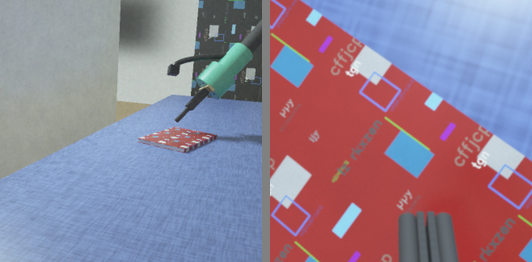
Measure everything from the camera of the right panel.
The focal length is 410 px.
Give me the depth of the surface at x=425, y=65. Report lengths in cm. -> 15.7 cm
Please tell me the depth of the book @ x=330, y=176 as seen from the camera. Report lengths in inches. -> 5.9 in
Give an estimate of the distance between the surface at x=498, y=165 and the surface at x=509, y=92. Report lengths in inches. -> 1.1 in
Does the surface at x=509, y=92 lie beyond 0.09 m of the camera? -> yes
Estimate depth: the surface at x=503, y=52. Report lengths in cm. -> 15.2 cm
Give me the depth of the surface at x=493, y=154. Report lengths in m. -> 0.140 m
